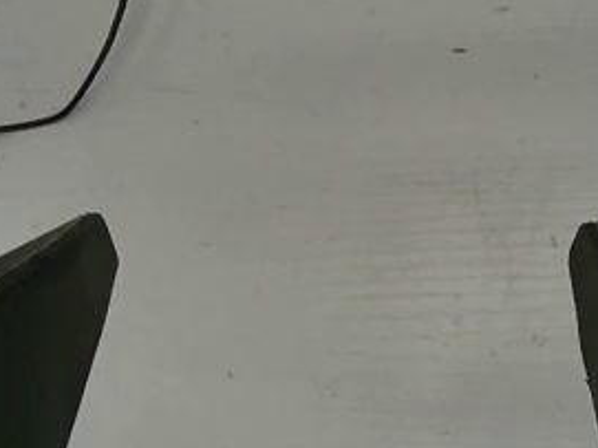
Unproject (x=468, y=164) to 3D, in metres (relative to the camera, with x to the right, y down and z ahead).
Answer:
(0.057, -0.020, 0.286)

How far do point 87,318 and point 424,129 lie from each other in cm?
17.3

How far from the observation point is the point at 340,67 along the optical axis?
30.5 centimetres

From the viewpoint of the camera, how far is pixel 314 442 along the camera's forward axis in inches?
11.16

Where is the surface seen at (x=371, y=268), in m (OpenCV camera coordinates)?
(0.025, 0.014, 0.289)

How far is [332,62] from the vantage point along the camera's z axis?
0.306 metres

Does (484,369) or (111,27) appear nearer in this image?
(484,369)

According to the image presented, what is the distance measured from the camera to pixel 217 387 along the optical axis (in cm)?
29.5

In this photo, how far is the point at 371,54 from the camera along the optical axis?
0.992ft

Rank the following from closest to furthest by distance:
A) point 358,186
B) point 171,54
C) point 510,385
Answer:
point 510,385 → point 358,186 → point 171,54

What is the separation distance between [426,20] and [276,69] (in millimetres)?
57

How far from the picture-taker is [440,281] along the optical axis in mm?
282

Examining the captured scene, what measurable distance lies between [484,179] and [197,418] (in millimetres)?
123

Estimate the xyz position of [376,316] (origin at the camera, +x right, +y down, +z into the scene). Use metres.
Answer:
(0.026, 0.030, 0.285)

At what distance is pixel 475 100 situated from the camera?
290 mm

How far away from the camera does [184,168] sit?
1.025ft

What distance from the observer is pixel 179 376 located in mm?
299

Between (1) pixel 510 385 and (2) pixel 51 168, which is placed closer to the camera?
(1) pixel 510 385

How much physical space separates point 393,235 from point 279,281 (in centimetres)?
4.2

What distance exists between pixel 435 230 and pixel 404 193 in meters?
0.017

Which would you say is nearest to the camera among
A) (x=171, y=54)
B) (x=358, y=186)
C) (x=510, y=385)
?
(x=510, y=385)

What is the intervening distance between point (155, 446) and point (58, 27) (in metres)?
0.161
